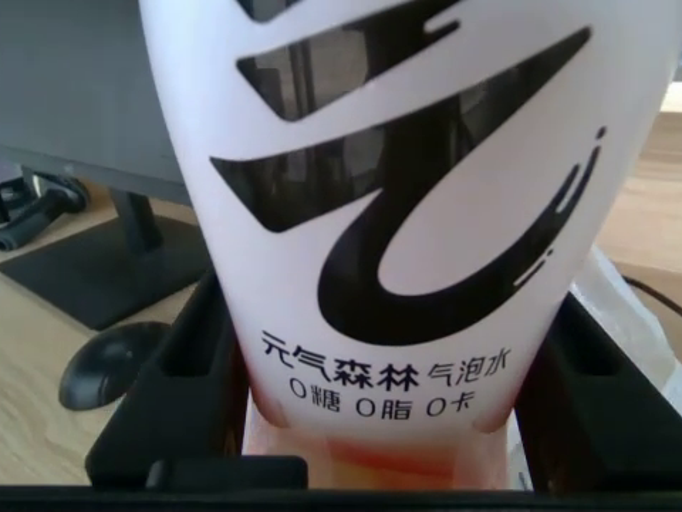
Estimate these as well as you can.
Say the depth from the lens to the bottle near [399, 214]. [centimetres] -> 5.4 centimeters
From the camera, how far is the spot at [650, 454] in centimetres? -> 6.6 centimeters
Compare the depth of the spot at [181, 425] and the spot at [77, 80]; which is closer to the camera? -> the spot at [181, 425]
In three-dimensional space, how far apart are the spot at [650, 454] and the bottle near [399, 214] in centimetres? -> 5.1 centimeters
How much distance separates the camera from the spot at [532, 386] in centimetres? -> 9.0 centimeters
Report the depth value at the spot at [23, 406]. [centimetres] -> 33.3 centimeters
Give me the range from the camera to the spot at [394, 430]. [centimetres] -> 7.8 centimeters
